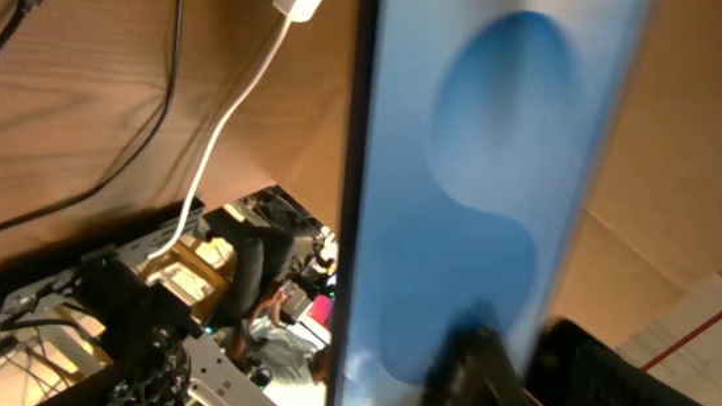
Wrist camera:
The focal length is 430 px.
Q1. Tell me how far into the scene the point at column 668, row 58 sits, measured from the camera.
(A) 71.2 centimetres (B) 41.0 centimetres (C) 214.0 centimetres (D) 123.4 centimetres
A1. A

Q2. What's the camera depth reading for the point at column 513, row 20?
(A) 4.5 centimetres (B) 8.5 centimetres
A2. B

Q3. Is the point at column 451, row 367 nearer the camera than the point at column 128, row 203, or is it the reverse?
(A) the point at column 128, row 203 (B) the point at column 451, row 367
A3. B

